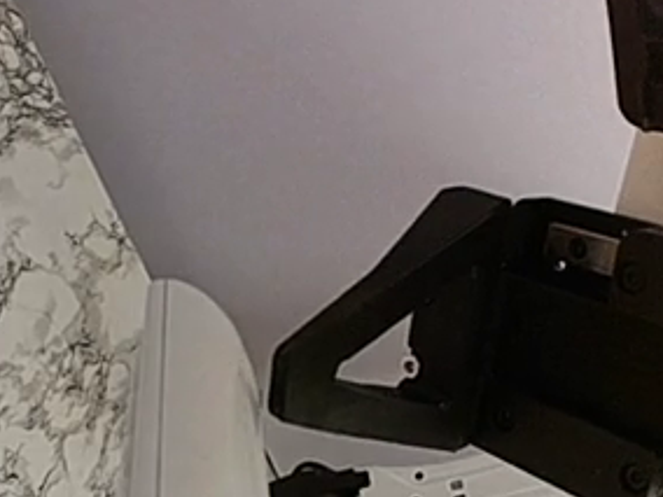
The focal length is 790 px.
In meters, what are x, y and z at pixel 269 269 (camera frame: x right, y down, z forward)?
(-0.055, 0.019, 0.699)

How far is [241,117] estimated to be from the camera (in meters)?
0.65

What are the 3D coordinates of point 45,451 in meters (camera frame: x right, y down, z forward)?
(-0.174, 0.124, 0.448)

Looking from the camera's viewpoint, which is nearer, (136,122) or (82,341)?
(82,341)

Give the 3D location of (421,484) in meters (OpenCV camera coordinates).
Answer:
(0.063, 0.156, 0.512)

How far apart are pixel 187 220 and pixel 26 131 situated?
0.18 m

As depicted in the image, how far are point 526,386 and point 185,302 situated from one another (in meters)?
0.10

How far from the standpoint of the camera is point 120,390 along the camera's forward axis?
56.2 centimetres

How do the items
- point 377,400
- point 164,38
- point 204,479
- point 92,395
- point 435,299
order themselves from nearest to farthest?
point 204,479 → point 377,400 → point 435,299 → point 92,395 → point 164,38

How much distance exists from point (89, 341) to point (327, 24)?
0.31 metres

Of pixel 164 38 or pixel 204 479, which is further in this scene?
pixel 164 38

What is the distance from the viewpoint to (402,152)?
0.66 meters

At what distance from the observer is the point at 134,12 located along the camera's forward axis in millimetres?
627

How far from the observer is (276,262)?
696 mm

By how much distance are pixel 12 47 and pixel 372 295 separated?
0.51 m

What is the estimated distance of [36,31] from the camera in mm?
635

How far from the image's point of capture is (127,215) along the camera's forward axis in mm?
687

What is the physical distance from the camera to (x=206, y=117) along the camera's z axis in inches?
25.74

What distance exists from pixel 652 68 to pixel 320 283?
553 mm

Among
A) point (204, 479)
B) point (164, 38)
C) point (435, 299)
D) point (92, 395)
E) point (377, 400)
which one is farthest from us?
point (164, 38)

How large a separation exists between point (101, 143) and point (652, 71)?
1.891ft

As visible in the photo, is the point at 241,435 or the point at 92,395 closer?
the point at 241,435

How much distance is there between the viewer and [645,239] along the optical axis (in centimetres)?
17.1
